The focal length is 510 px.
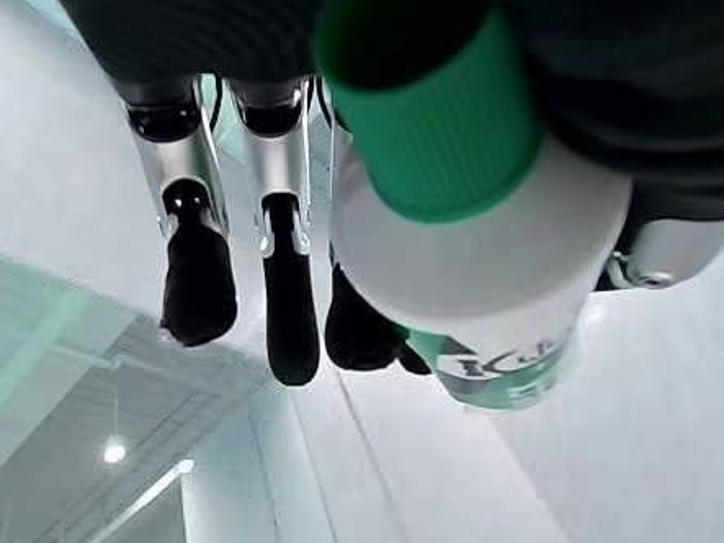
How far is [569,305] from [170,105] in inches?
3.64

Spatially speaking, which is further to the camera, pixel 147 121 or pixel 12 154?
pixel 12 154

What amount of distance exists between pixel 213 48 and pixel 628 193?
6.2 cm

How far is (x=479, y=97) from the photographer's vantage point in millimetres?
56

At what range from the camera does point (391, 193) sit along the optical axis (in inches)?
2.86

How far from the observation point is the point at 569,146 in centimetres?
6.2

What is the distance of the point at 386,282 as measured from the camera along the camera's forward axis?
81 mm

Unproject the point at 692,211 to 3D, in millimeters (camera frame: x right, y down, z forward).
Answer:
(50, -9, 80)

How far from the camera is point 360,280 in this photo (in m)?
0.08

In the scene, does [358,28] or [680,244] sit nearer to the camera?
[358,28]

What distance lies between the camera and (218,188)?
15.1cm

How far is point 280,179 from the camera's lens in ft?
0.51

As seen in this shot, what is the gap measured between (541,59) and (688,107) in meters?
0.01

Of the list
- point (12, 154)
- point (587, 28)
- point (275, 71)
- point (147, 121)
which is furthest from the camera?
point (12, 154)

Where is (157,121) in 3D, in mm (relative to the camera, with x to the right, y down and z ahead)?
(-49, -36, 122)

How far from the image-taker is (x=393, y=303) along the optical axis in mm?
81

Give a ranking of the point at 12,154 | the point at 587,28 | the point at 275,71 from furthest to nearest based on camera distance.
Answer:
1. the point at 12,154
2. the point at 275,71
3. the point at 587,28

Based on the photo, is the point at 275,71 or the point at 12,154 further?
the point at 12,154

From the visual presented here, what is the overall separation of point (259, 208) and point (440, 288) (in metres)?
0.10

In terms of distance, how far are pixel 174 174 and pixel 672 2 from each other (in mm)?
123

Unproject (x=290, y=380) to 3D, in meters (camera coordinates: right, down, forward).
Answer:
(-0.022, 0.033, 0.154)

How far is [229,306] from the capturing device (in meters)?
0.13
